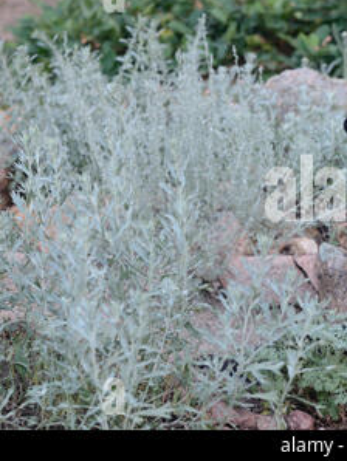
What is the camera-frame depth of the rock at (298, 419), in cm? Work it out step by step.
Edges: (285, 419), (314, 419)
True size parallel to the image plane ≈ 8.6 cm
Size in the image = 314 − 285 = 29 px
Focal length ≈ 1850 px
Distance = focal length × true size / size in the image = 1850 × 8.6 / 29 = 548.6 cm
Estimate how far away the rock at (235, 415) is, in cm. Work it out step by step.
Edges: (210, 409), (257, 424)
True size parallel to the image plane ≈ 14.4 cm
Size in the image = √((257 − 210)² + (424 − 409)²) = 49 px
Distance = focal length × true size / size in the image = 1850 × 14.4 / 49 = 543.7 cm
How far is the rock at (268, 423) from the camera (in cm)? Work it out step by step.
Edges: (256, 422), (276, 422)
True size parallel to the image plane ≈ 5.9 cm
Size in the image = 276 − 256 = 20 px
Distance = focal length × true size / size in the image = 1850 × 5.9 / 20 = 545.8 cm
